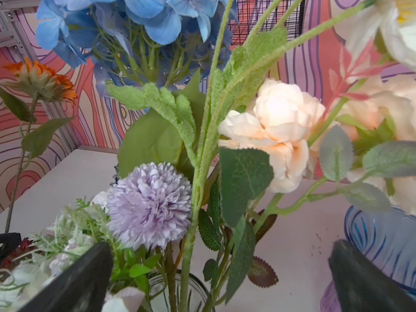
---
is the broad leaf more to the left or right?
right

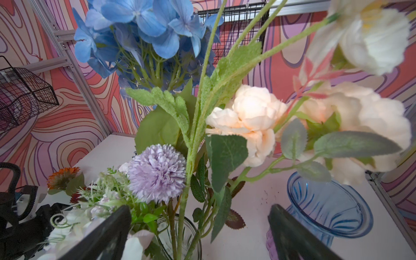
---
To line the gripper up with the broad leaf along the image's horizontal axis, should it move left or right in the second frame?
right

